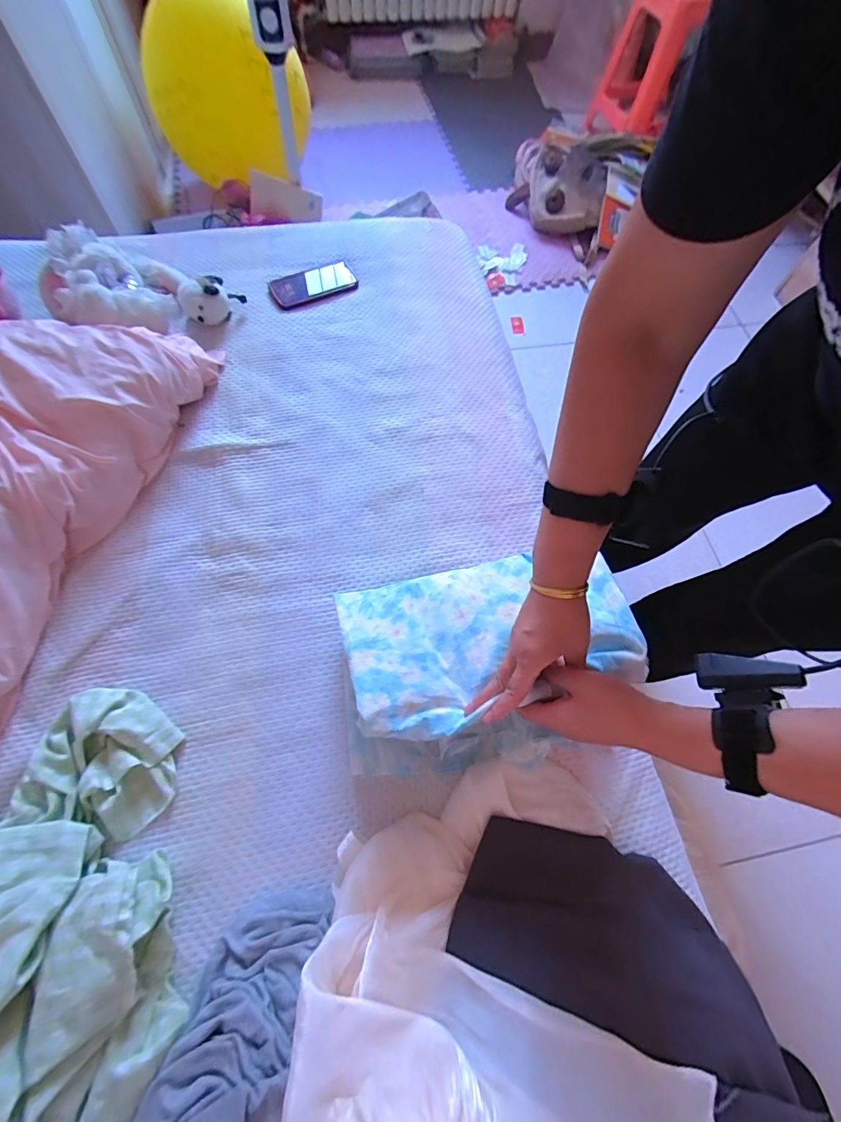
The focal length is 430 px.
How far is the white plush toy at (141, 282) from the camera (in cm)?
77.7
